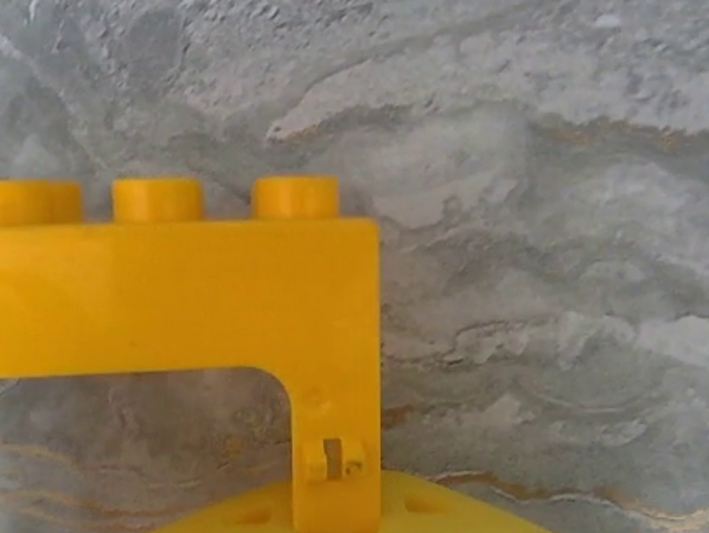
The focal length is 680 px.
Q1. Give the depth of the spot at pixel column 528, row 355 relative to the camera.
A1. 10.2 centimetres.

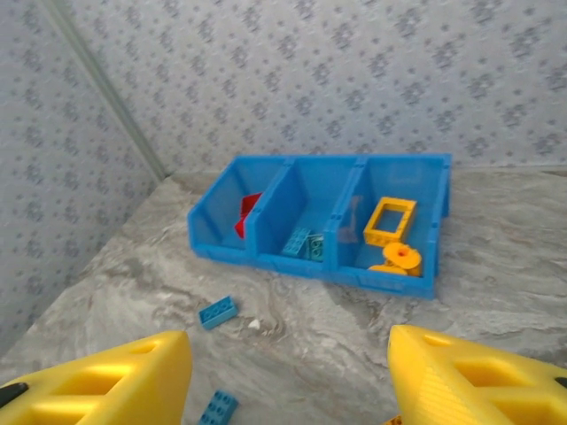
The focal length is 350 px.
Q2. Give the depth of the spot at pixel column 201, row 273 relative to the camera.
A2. 71.4 centimetres.

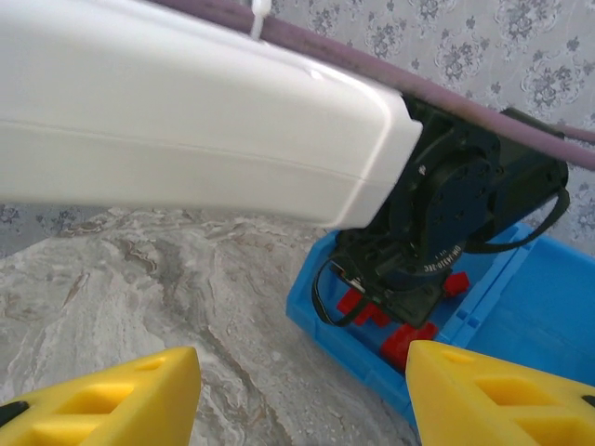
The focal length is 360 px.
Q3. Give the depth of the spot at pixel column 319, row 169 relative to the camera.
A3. 12.1 centimetres.

